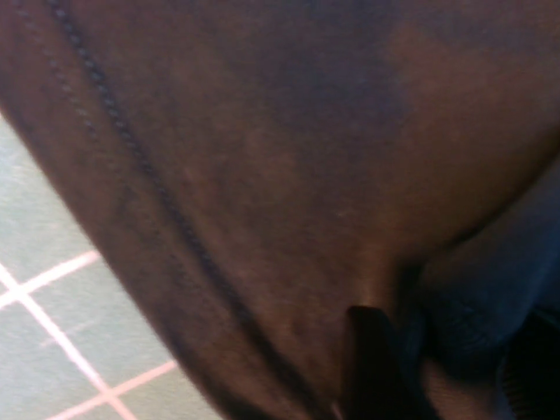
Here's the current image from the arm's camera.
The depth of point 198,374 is 148 millimeters.
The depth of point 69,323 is 136 millimeters.
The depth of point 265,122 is 119 millimeters.
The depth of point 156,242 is 129 millimeters.
